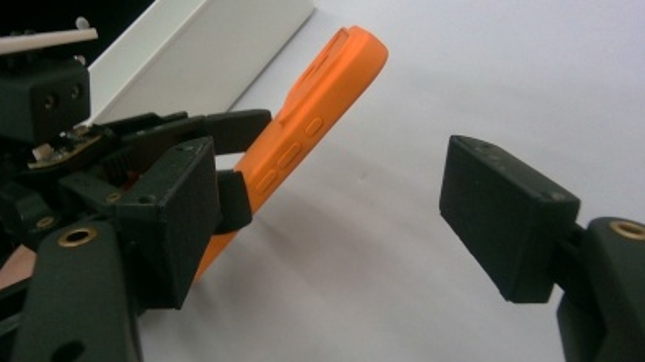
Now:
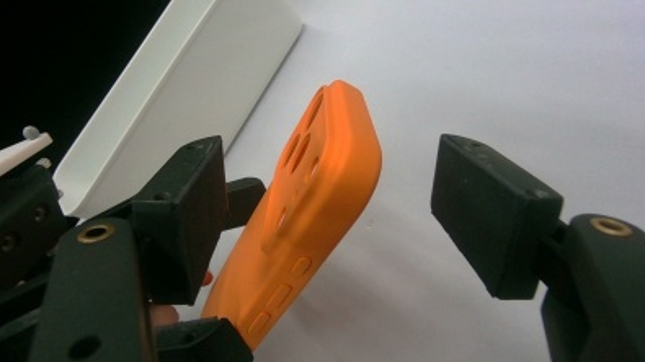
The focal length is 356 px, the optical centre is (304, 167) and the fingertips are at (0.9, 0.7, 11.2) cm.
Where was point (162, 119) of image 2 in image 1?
[176, 64]
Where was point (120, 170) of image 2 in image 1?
[128, 103]
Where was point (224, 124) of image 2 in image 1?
[232, 82]
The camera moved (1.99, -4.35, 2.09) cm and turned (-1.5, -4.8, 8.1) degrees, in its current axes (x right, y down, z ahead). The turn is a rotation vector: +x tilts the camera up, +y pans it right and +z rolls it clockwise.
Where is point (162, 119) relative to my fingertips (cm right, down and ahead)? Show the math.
Match in image 1: (176, 64)
Lens distortion: small
Corrected for the turn = (176, 64) rotated by (1.5, 4.8, -8.1) degrees = (194, 74)
Parallax in y = 74 − 119 = -45 px
Pixels from centre = 74 − 167 = -93 px
Depth = (focal length × move down − pixels from centre × move ahead) / parallax = (356 × (-4.35) − (-93) × 2.09) / (-45) = (-1548.6 − (-194.37)) / (-45) = -1354.23 / (-45) = 30.1 cm
Right of the camera = (x − centre x) × depth / focal length = (162 − 304) × 30.1 / 356 = -12.0 cm
Down from the camera = (y − centre y) × depth / focal length = (119 − 167) × 30.1 / 356 = -4.1 cm
From the fingertips = (right, down, depth) − fingertips = (-12.0, -4.1, 30.1) − (0.9, 0.7, 11.2) = (-12.9, -4.8, 18.9) cm
Would closing now pinch that exact spot? no
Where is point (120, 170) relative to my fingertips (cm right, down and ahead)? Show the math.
Match in image 1: (128, 103)
Lens distortion: small
Corrected for the turn = (128, 103) rotated by (1.5, 4.8, -8.1) degrees = (155, 119)
Parallax in y = 119 − 170 = -51 px
Pixels from centre = 119 − 167 = -48 px
Depth = (focal length × move down − pixels from centre × move ahead) / parallax = (356 × (-4.35) − (-48) × 2.09) / (-51) = (-1548.6 − (-100.32)) / (-51) = -1448.28 / (-51) = 28.4 cm
Right of the camera = (x − centre x) × depth / focal length = (120 − 304) × 28.4 / 356 = -14.7 cm
Down from the camera = (y − centre y) × depth / focal length = (170 − 167) × 28.4 / 356 = 0.2 cm
From the fingertips = (right, down, depth) − fingertips = (-14.7, 0.2, 28.4) − (0.9, 0.7, 11.2) = (-15.6, -0.5, 17.2) cm
Would closing now pinch that exact spot? no
